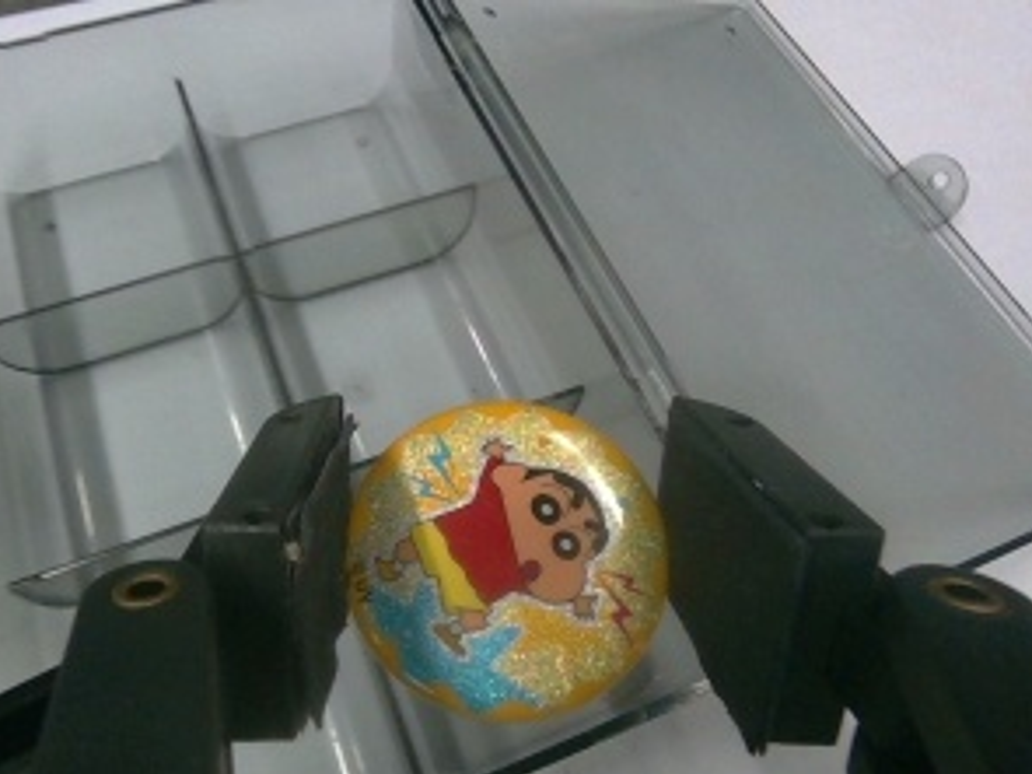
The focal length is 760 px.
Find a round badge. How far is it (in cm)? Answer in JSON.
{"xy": [505, 527], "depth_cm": 8.8}
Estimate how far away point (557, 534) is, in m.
0.088
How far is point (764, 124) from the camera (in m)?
0.231
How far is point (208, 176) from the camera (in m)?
0.209
